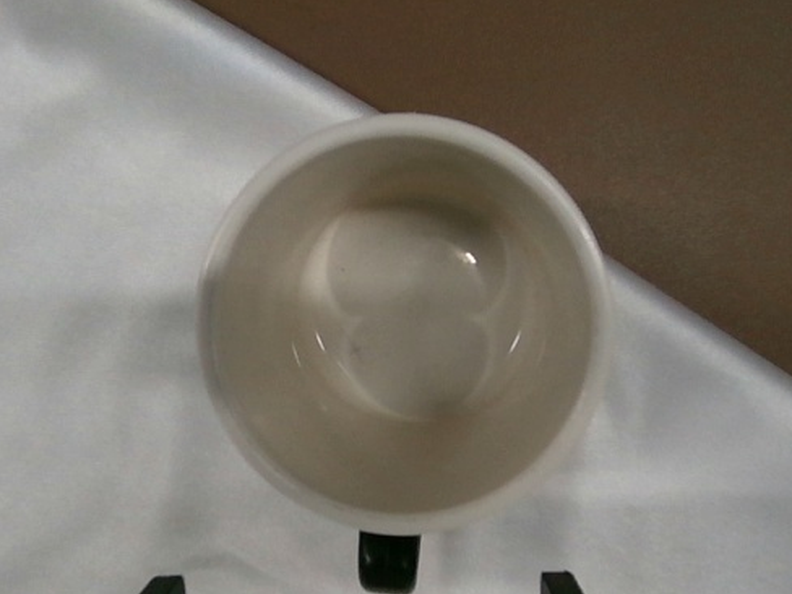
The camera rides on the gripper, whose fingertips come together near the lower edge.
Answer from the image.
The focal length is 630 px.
Measure how far the mug is from the gripper's fingertips. (Unit: cm)
9.1
